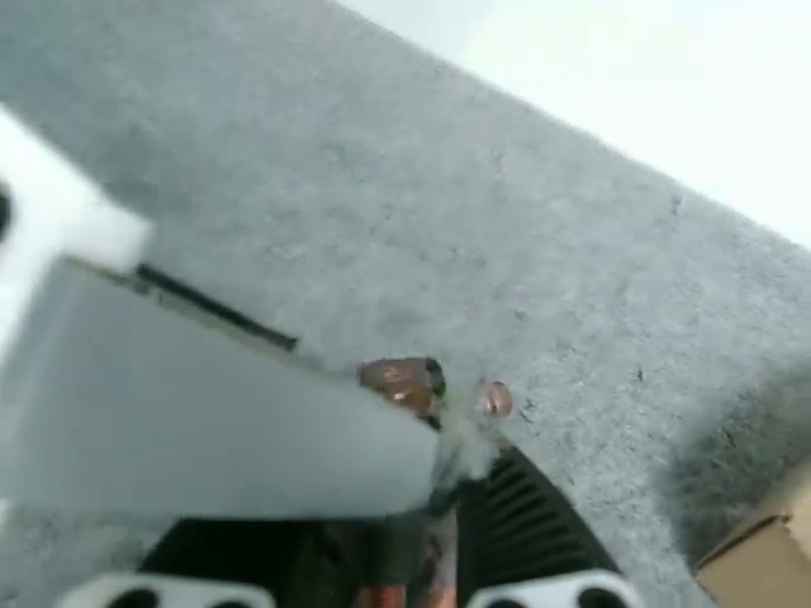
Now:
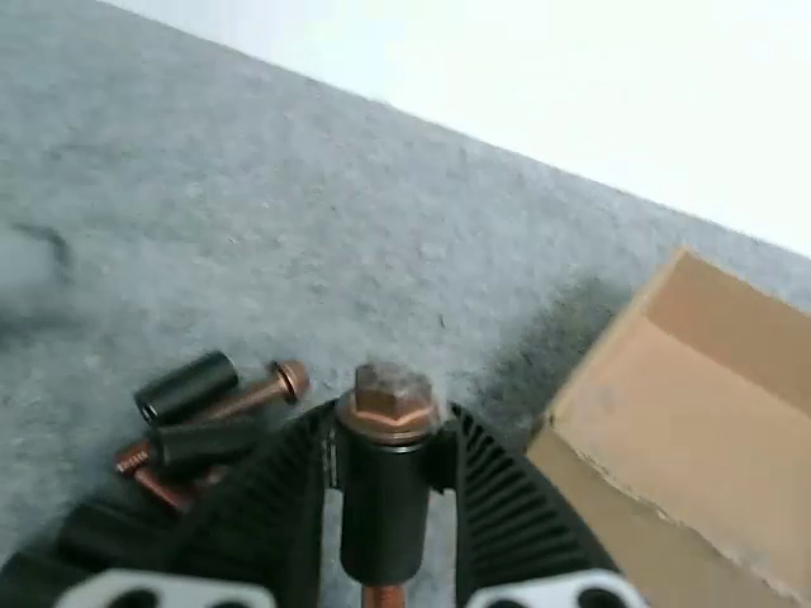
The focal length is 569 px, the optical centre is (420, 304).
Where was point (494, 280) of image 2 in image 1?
[699, 343]
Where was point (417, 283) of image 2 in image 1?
[618, 329]
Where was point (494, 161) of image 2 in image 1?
[705, 214]
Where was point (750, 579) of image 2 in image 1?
out of view
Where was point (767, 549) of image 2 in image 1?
out of view
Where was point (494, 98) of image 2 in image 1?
[718, 148]
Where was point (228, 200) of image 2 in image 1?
[442, 213]
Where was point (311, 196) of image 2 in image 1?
[518, 222]
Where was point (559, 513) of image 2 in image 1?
on the gripper
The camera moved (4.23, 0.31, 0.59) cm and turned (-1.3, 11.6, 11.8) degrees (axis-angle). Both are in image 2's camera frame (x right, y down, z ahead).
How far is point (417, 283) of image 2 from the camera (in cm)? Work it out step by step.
Match in image 1: (618, 329)
Lens distortion: small
With the camera's turn undone = (618, 329) rotated by (1.3, -11.6, -11.8) degrees = (496, 288)
Parallax in x = 496 - 417 = 79 px
Pixels from centre = 496 - 420 = 76 px
Depth = (focal length * move right - pixels from centre * move ahead) / parallax = (569 * 4.23 - 76 * 0.59) / 79 = (2406.87 - 44.84) / 79 = 2362.03 / 79 = 29.9 cm
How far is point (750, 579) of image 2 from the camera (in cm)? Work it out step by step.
Match in image 1: out of view, so can't triangulate
Depth: about 16.3 cm
